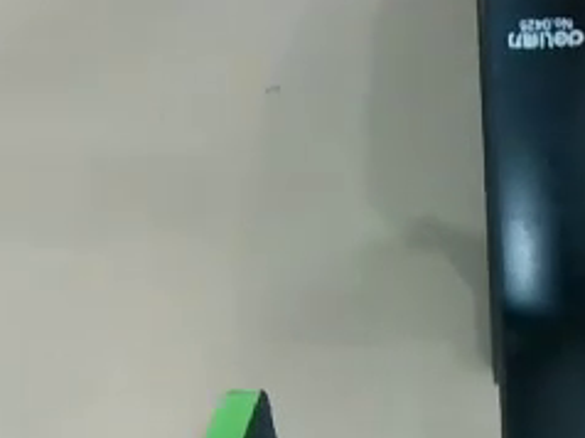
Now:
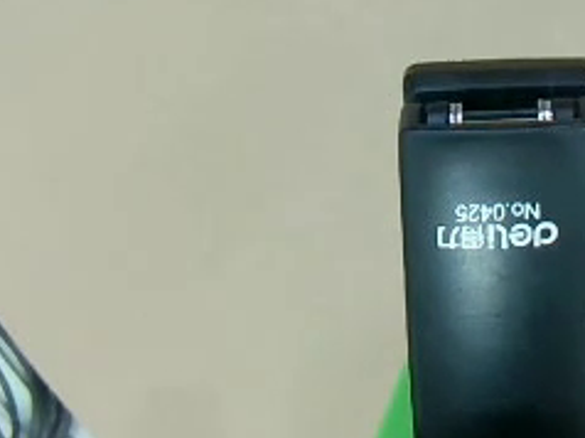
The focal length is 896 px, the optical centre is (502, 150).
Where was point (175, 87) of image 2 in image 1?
out of view
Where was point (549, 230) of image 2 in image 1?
moved
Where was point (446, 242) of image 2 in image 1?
moved
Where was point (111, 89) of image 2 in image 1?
out of view
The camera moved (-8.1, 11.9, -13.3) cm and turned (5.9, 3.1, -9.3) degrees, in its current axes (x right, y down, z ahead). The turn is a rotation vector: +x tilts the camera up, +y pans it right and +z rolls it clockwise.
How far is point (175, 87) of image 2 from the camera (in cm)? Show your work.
In image 1: out of view, so can't triangulate
Estimated depth ~ 37.7 cm
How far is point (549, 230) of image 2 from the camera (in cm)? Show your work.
In image 1: it moved, so can't triangulate
Estimated depth ~ 11.1 cm
